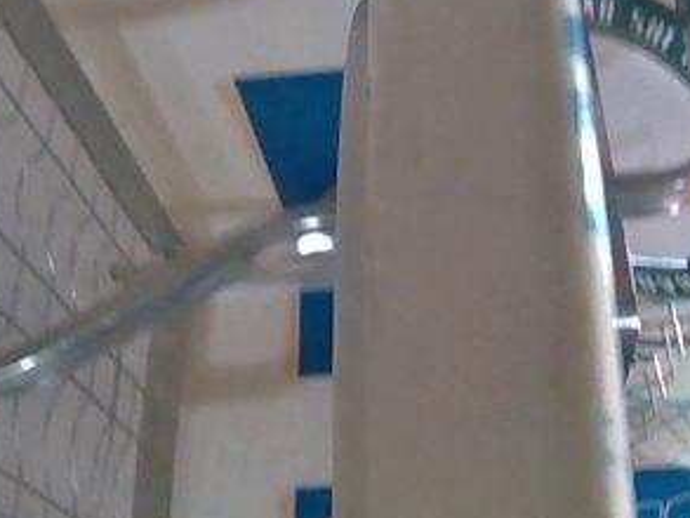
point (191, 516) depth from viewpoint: 88cm.
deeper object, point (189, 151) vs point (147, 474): Point (189, 151).
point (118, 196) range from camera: 72cm.
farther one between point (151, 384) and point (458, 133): Point (151, 384).
